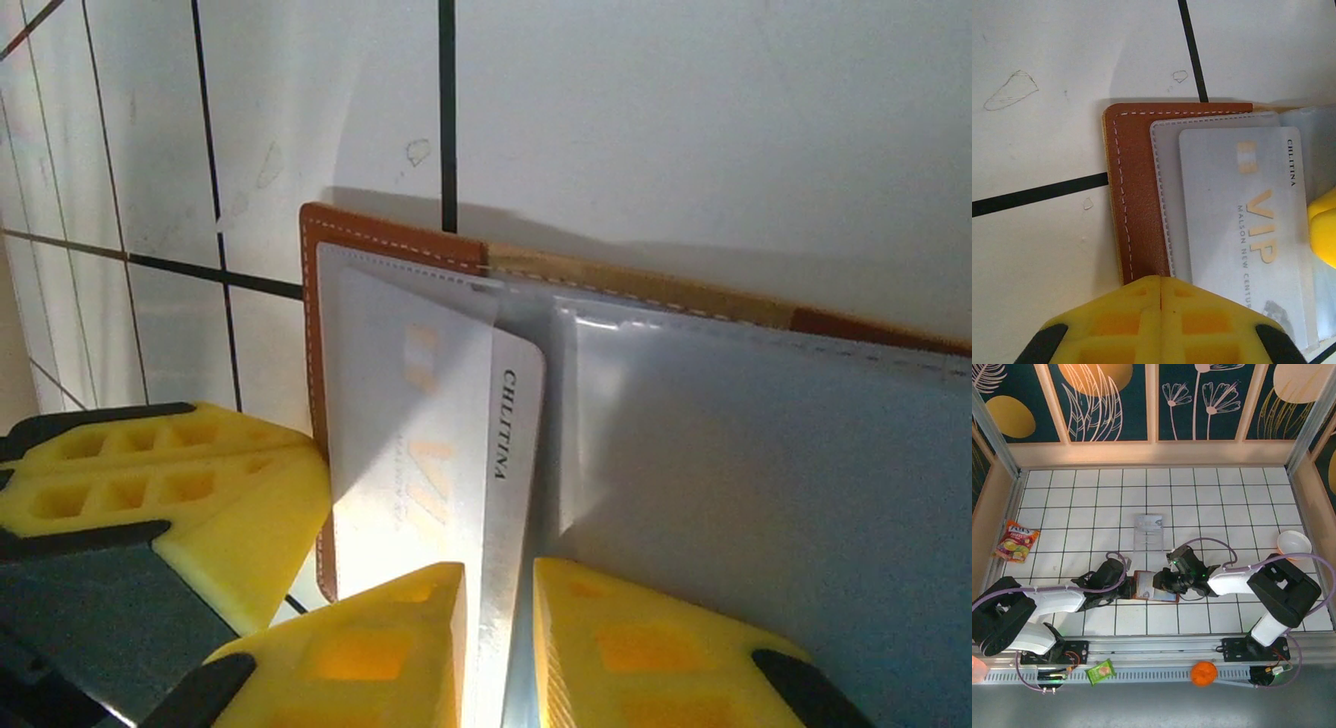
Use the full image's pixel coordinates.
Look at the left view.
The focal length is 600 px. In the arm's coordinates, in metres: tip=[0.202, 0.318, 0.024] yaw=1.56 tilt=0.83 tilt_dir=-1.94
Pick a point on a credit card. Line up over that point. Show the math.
Credit card: pixel (434, 440)
Going straight down, the gripper lands at: (526, 576)
Error right in the image ≈ -0.021 m
Error up in the image ≈ 0.019 m
Image right, in the arm's axes = (cos(yaw), sin(yaw)) = (cos(1.56), sin(1.56)) = (0.011, 1.000)
Image up, in the arm's axes = (-sin(yaw), cos(yaw)) = (-1.000, 0.011)
Move = error right × image right + error up × image up = -0.021 × (0.011, 1.000) + 0.019 × (-1.000, 0.011) = (-0.019, -0.021) m
Target = tip + move = (0.202, 0.318) + (-0.019, -0.021) = (0.183, 0.297) m
Distance to move = √((-0.019)² + (-0.021)²) = 0.028 m
Lined up before the move (within 0.02 m)? 0.028 ≥ 0.02, so no
